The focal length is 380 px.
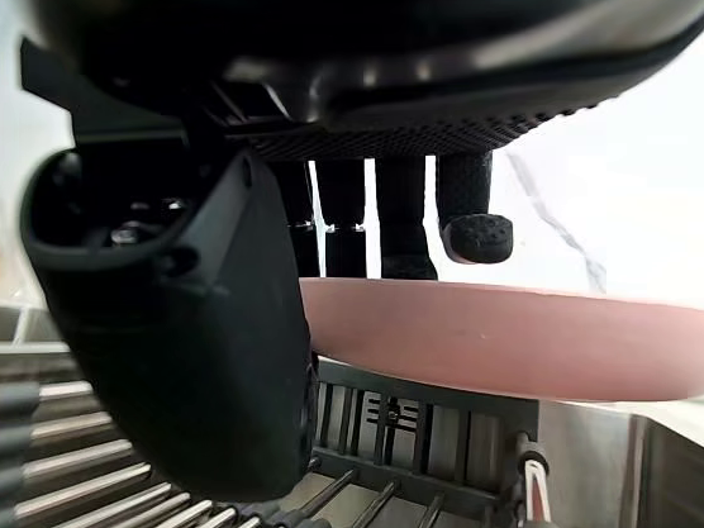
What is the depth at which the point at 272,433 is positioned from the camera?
0.212 feet

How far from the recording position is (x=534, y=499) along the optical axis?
4.58 inches

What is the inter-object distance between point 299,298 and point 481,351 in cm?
4.0

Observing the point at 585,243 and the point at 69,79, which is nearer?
the point at 69,79

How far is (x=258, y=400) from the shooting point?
60mm

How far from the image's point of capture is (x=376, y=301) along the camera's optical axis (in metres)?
0.086

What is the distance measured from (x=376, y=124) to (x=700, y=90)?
484 mm

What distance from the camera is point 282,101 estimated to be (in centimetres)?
6.4

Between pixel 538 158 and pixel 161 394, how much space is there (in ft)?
1.485

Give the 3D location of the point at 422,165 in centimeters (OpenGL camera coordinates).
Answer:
(2.2, 3.1, -11.8)

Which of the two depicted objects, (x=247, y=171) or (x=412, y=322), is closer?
(x=247, y=171)

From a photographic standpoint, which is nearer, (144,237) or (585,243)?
(144,237)

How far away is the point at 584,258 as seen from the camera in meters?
0.383

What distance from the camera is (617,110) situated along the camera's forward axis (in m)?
0.397

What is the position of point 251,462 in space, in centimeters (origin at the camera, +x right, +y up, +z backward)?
(-1.7, -3.3, -6.5)

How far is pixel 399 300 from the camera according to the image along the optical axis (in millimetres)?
84

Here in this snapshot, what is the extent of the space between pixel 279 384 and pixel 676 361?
0.267 ft

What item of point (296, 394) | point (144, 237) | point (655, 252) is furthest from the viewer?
point (655, 252)

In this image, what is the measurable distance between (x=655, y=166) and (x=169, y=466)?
0.478 m

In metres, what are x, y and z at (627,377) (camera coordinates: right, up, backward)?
(0.058, -0.024, -0.079)

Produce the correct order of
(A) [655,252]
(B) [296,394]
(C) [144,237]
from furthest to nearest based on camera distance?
1. (A) [655,252]
2. (B) [296,394]
3. (C) [144,237]

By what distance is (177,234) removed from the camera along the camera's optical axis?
1.82 inches
